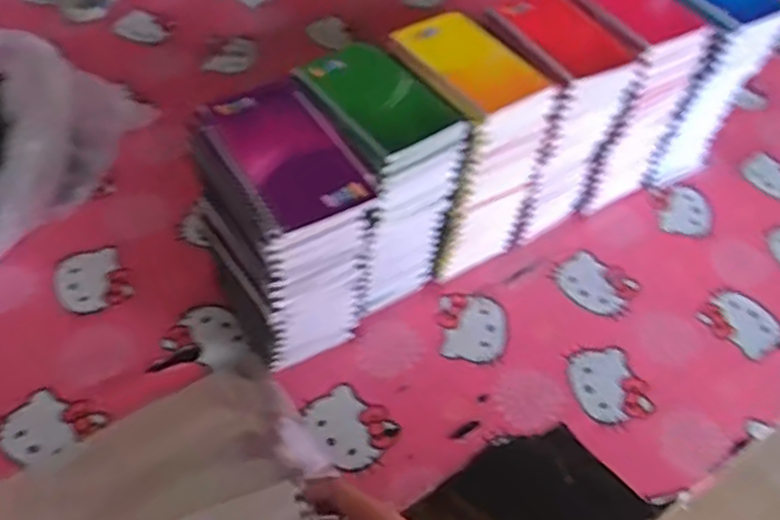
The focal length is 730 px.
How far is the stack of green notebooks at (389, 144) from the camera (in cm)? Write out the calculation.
Endpoints: (359, 41), (430, 279)
Physical size ≈ 23.1 cm
Apparent size = √((430 − 359)² + (279 − 41)²) = 248 px
Distance from the camera = focal length × physical size / apparent size = 730 × 23.1 / 248 = 68.0 cm
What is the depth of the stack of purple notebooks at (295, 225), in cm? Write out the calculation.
Endpoints: (252, 91), (336, 346)
Physical size ≈ 23.4 cm
Apparent size = √((336 − 252)² + (346 − 91)²) = 268 px
Distance from the camera = focal length × physical size / apparent size = 730 × 23.4 / 268 = 63.7 cm
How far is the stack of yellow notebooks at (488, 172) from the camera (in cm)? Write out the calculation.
Endpoints: (446, 12), (495, 257)
Physical size ≈ 24.4 cm
Apparent size = √((495 − 446)² + (257 − 12)²) = 250 px
Distance from the camera = focal length × physical size / apparent size = 730 × 24.4 / 250 = 71.2 cm
